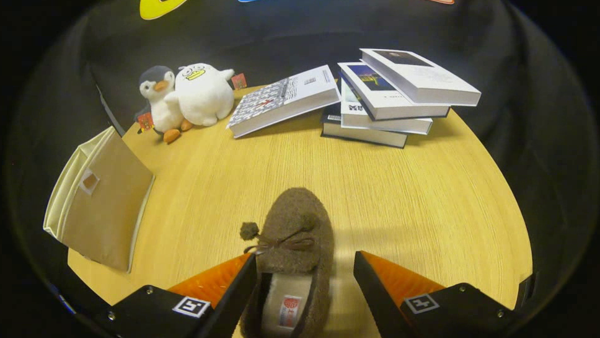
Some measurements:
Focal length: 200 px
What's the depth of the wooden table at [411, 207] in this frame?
26.4 cm
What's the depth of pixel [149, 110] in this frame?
42.0 cm
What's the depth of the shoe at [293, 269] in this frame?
16.6 cm
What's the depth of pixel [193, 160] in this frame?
40.9 cm
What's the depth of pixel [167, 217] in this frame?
31.8 cm
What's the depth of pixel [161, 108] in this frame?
41.8 cm
